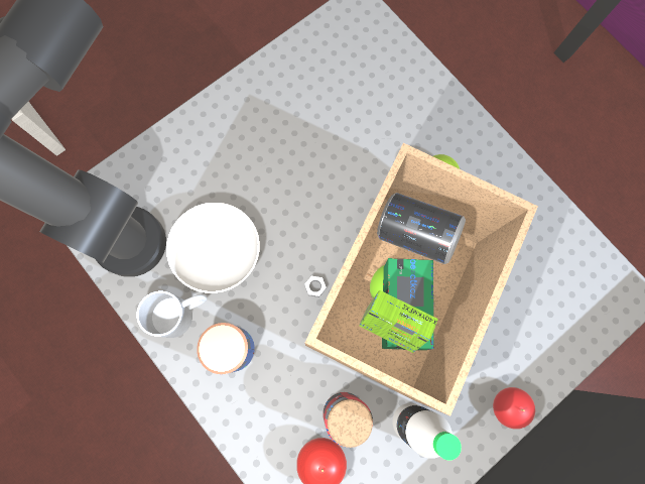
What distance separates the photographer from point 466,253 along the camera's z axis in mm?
906

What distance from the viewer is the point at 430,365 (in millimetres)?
811

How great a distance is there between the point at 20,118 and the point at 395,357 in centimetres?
139.4

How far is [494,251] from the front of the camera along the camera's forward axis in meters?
0.766

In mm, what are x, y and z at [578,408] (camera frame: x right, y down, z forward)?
(701, 456, 1421)

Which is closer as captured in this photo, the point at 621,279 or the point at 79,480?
the point at 621,279

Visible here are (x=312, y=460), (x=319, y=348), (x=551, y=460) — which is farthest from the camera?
(x=551, y=460)

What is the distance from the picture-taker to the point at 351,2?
100.8 cm

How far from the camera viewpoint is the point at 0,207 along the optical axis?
1815 mm

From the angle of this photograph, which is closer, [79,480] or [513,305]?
[513,305]

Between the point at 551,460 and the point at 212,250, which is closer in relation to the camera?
the point at 212,250

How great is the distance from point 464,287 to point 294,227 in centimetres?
30.3

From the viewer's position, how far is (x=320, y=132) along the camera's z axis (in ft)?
3.112

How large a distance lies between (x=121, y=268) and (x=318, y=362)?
14.12 inches

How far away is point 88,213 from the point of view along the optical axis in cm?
68.0

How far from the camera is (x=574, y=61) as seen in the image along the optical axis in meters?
2.004

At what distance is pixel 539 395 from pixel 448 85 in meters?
0.574

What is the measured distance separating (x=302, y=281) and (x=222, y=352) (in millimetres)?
199

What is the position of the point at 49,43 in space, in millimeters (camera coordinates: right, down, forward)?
(-313, -227, 596)

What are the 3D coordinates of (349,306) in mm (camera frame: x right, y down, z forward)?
(45, 108, 881)

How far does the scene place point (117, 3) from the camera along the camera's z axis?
199.7 cm

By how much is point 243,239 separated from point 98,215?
0.864 ft

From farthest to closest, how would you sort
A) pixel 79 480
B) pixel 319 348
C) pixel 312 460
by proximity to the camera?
pixel 79 480, pixel 312 460, pixel 319 348
